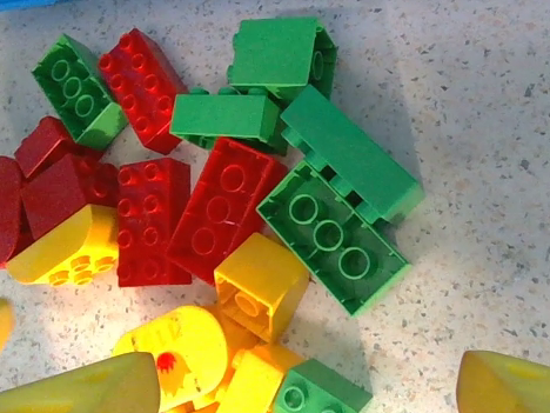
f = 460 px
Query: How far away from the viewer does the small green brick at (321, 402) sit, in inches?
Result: 6.9
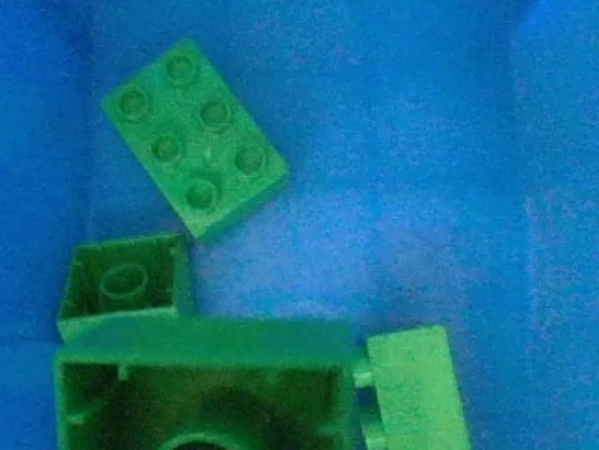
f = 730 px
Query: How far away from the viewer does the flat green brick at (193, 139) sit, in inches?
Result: 7.7
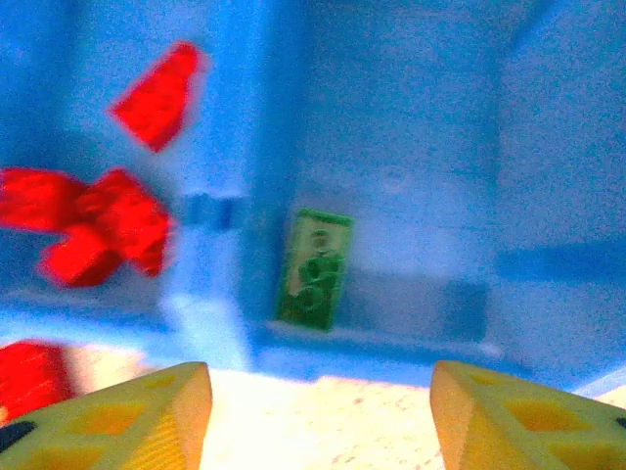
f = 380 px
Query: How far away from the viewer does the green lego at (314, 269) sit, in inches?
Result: 8.3
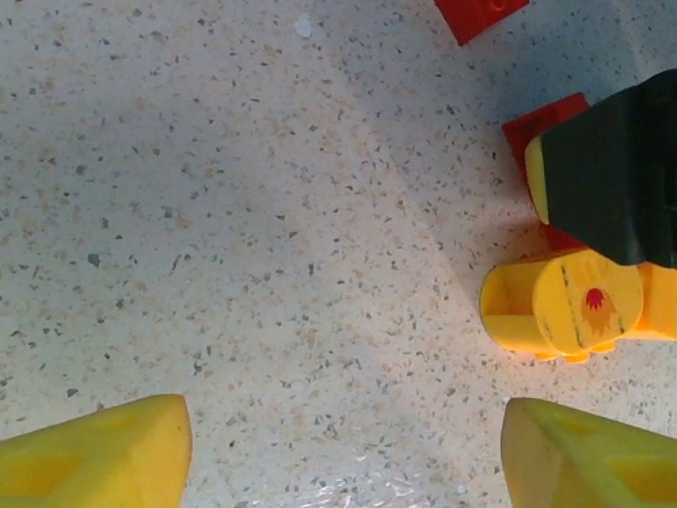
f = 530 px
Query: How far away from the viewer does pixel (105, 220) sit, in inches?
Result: 6.5
